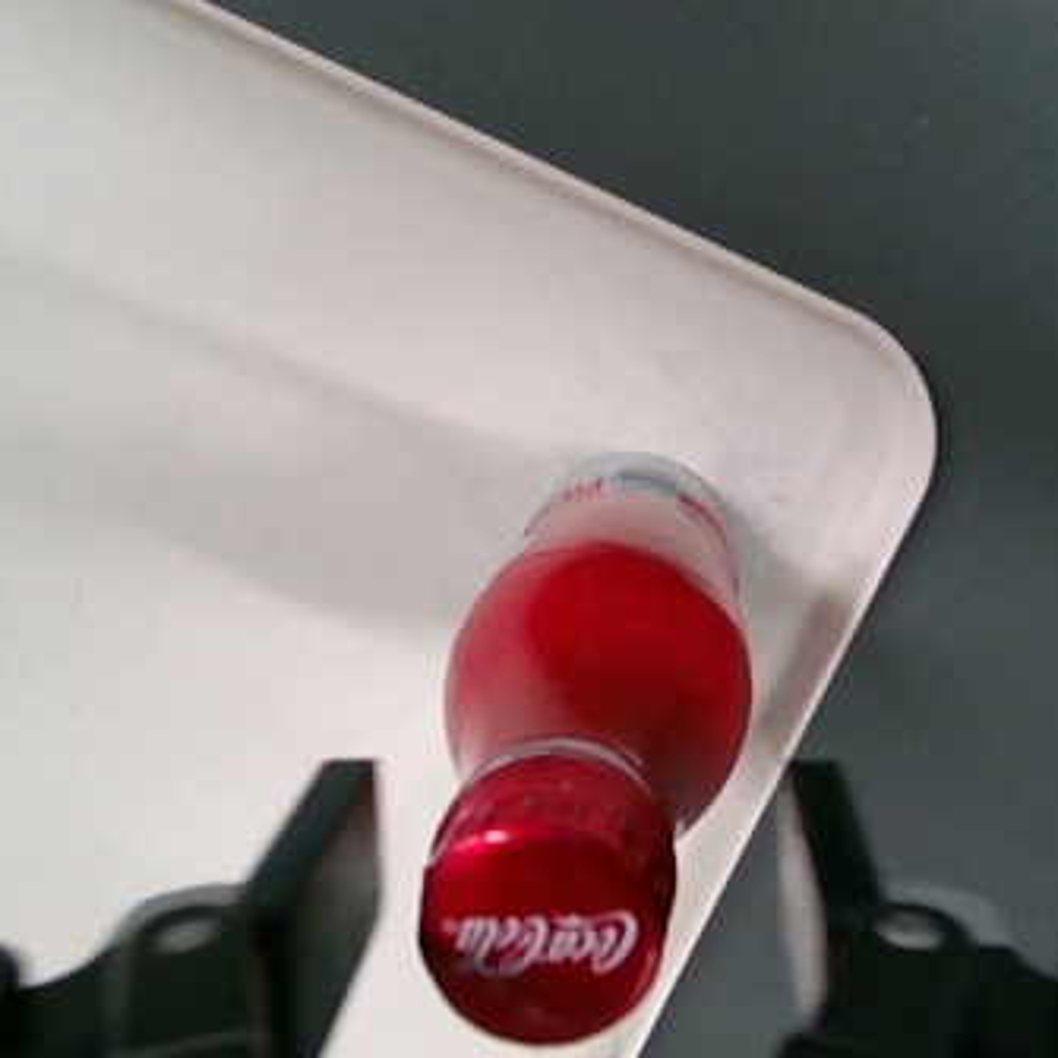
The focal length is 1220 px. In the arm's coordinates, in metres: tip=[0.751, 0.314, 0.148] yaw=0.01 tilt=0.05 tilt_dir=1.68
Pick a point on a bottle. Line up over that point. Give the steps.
Bottle: pixel (601, 667)
Where the gripper would land: (564, 820)
Error right in the picture ≈ 0.004 m
Error up in the picture ≈ 0.014 m
Picture right, in the arm's axes = (cos(yaw), sin(yaw)) = (cos(0.01), sin(0.01)) = (1.000, 0.010)
Picture up, in the arm's axes = (-sin(yaw), cos(yaw)) = (-0.010, 1.000)
Move = error right × picture right + error up × picture up = 0.004 × (1.000, 0.010) + 0.014 × (-0.010, 1.000) = (0.004, 0.014) m
Goal = tip + move = (0.751, 0.314) + (0.004, 0.014) = (0.755, 0.328) m
Length of the move = √(0.004² + 0.014²) = 0.015 m
Lined up before the move (within 0.02 m)? 0.015 < 0.02, so yes
